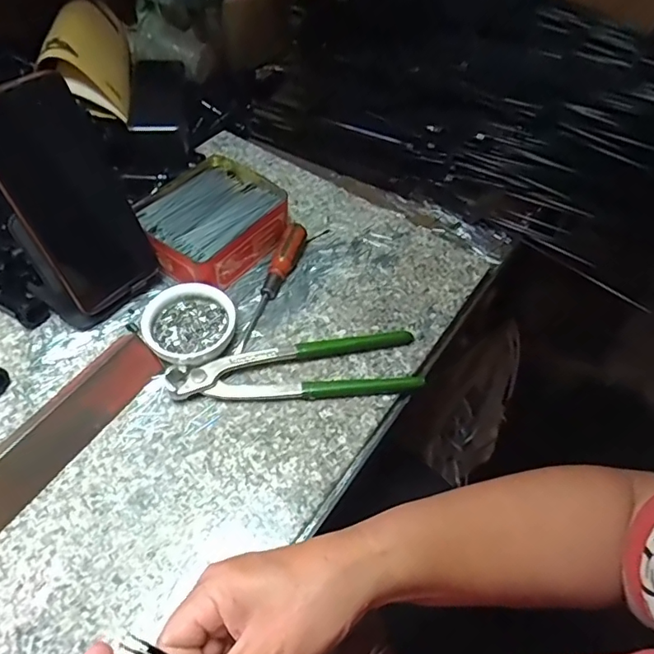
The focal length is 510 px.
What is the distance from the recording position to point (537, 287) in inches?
45.88

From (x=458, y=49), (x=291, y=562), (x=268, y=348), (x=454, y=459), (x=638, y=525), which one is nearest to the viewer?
(x=291, y=562)

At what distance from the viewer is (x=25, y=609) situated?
1.022 feet

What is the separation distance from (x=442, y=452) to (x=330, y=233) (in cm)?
59.6

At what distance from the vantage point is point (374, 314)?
1.531ft

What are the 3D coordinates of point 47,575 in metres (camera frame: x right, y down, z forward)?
(-0.176, 0.156, 0.323)

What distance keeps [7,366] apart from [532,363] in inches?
48.91

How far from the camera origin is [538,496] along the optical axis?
13.17 inches

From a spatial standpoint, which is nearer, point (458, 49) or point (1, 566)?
point (1, 566)

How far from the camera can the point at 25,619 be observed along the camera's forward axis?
1.012ft

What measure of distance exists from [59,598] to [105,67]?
0.505m

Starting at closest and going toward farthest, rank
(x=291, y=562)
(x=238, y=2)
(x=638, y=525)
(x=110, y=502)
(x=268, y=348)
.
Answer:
(x=291, y=562), (x=638, y=525), (x=110, y=502), (x=268, y=348), (x=238, y=2)

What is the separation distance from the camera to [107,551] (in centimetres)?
33.4

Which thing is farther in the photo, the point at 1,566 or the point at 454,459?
the point at 454,459

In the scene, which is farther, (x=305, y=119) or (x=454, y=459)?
(x=454, y=459)

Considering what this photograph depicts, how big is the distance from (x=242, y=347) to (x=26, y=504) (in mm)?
187

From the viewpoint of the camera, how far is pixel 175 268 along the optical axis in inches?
17.76

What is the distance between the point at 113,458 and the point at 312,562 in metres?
0.183

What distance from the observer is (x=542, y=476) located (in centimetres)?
34.8

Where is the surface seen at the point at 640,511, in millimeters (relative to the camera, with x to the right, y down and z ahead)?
(195, 115, 320)

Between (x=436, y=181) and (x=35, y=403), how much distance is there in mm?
465

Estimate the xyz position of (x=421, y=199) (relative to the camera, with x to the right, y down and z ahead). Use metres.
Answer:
(0.110, -0.149, 0.602)

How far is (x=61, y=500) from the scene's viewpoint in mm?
351
